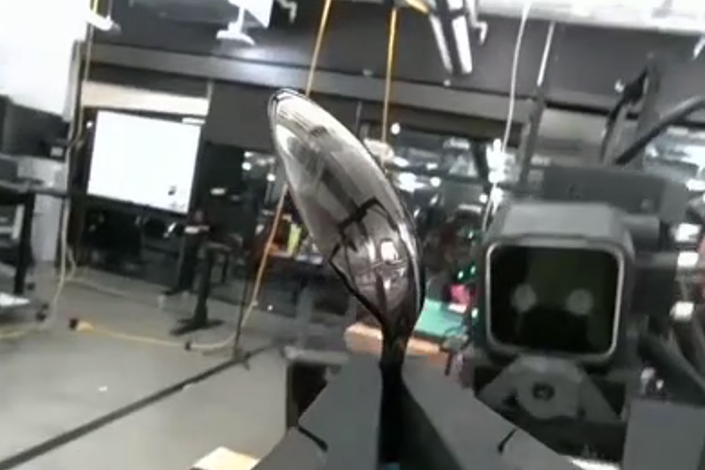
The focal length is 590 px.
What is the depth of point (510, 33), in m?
4.431
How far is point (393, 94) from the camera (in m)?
4.643
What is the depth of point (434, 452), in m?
0.075
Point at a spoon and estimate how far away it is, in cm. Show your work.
Location: (353, 212)
Edges: (314, 244), (398, 197)
Size in pixels = √((398 - 314)² + (244 - 197)²) = 96 px
Actual size ≈ 1.7 cm
Distance from the camera = focal length × actual size / size in pixels = 590 × 1.7 / 96 = 10.4 cm
